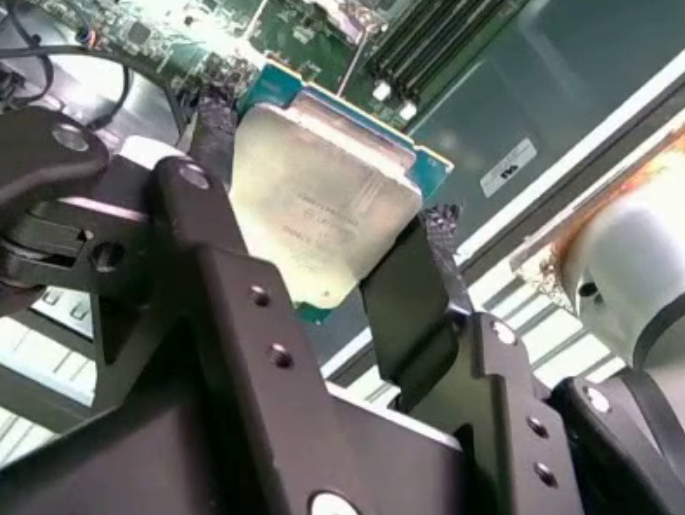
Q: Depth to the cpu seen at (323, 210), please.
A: approx. 14.6cm
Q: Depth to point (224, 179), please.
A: approx. 11.5cm
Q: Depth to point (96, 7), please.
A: approx. 37.4cm
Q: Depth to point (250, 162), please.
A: approx. 13.7cm
